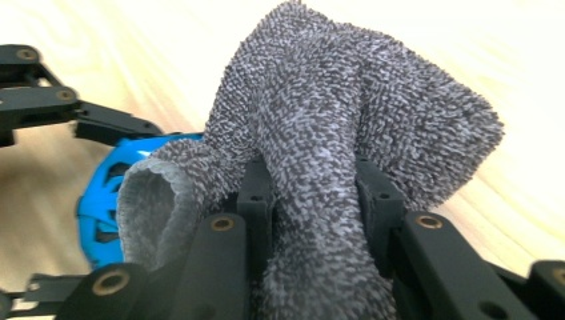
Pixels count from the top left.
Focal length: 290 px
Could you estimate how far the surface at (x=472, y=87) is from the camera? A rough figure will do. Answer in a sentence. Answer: The z-distance from the camera to the surface at (x=472, y=87) is 164 millimetres.
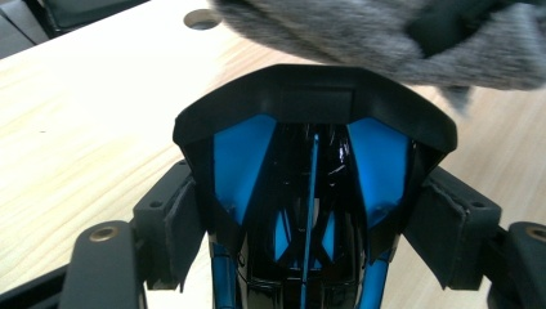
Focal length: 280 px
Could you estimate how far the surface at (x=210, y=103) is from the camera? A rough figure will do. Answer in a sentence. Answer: The z-distance from the camera to the surface at (x=210, y=103) is 66 millimetres.
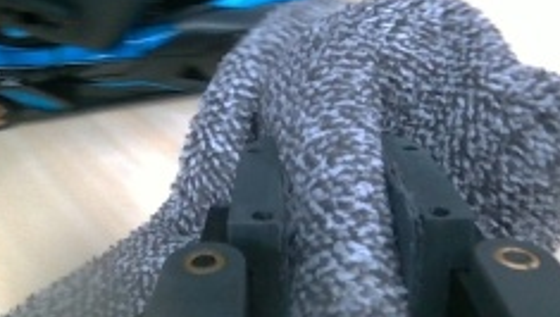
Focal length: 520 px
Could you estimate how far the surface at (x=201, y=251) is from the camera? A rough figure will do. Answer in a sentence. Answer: The z-distance from the camera to the surface at (x=201, y=251) is 67 millimetres.
